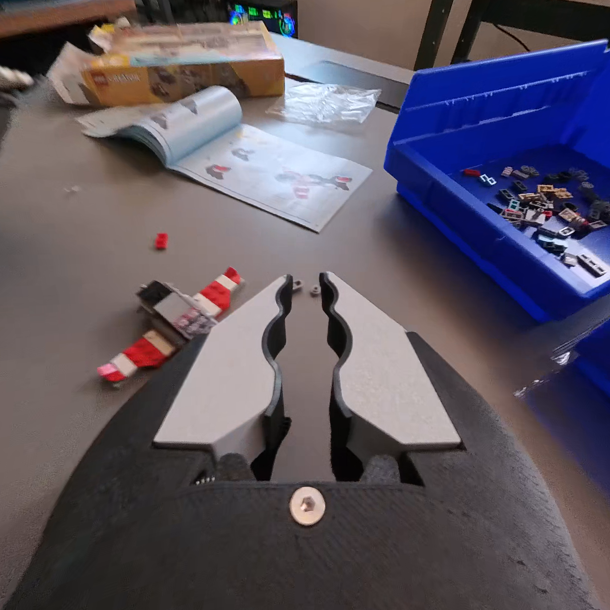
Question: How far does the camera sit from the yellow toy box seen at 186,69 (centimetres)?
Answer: That's 40.4 centimetres.

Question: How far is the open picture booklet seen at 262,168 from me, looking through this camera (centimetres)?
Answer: About 33.5 centimetres.

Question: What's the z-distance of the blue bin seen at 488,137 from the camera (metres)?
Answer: It's roughly 0.317 metres from the lens.

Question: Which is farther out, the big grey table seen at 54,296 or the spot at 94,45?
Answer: The spot at 94,45, I'd say.

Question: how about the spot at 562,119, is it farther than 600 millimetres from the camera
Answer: no

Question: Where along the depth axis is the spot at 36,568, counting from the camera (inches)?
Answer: Somewhere near 1.8 inches.

